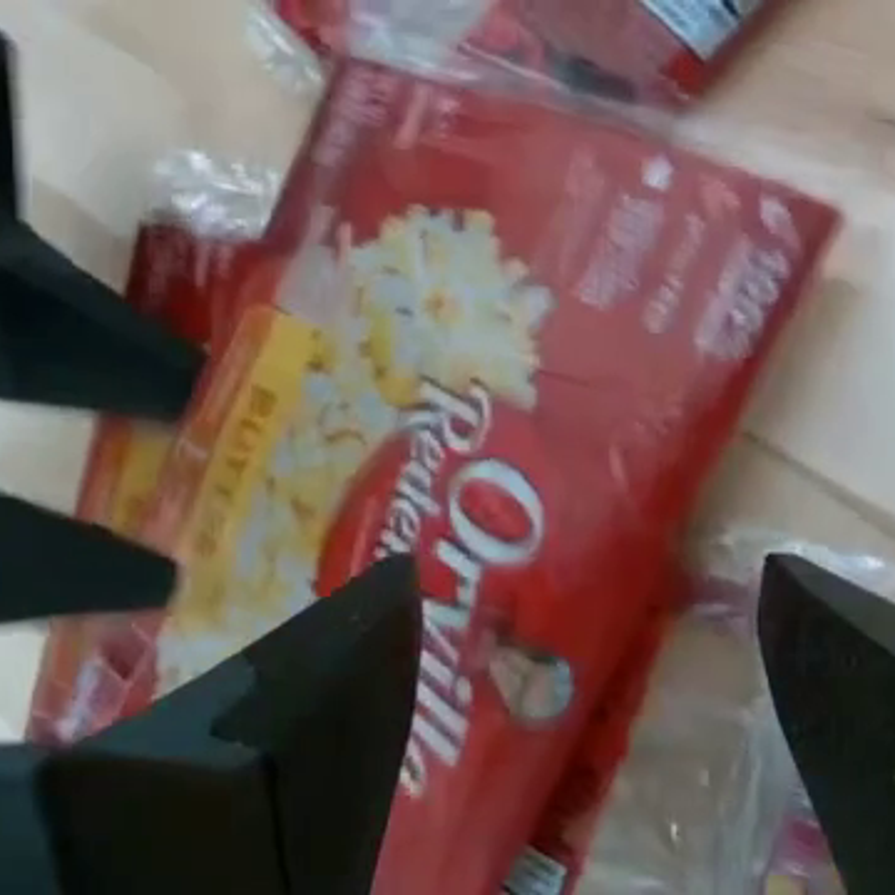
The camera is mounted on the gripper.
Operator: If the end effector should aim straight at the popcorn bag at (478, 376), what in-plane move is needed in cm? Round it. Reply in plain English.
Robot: To face the popcorn bag at (478, 376) head-on, the hand should translate 2 centimetres left and 2 centimetres up.
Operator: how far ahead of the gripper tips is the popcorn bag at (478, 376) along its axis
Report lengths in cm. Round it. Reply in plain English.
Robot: In the pointing direction, the distance still to close between the jaws and the popcorn bag at (478, 376) is 4 centimetres.
